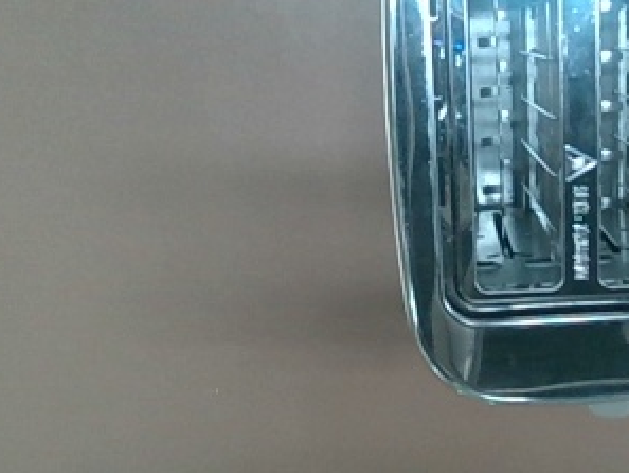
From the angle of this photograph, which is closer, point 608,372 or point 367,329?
point 608,372

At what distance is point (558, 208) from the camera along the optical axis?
33.9 centimetres

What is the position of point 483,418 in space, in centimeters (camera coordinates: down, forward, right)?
(12.4, 55.2, 11.5)

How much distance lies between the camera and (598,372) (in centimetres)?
34.2

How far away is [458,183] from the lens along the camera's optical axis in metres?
0.34

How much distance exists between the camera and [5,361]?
588mm

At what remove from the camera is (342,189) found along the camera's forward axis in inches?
20.76

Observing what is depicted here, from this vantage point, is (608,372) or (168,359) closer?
(608,372)

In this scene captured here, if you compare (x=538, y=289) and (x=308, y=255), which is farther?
(x=308, y=255)

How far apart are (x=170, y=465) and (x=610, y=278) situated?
1.192 feet

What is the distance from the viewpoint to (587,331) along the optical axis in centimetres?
33.8

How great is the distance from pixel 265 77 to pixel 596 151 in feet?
0.82

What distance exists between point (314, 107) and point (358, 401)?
20.0 centimetres

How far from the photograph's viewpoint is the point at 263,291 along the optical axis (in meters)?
0.55

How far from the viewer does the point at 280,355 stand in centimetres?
56.0

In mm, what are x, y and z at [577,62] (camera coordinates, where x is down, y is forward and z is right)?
(-71, 321, 106)

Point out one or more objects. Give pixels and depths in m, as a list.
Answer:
- toaster (581,98): 0.324 m

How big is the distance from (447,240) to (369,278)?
0.660 feet
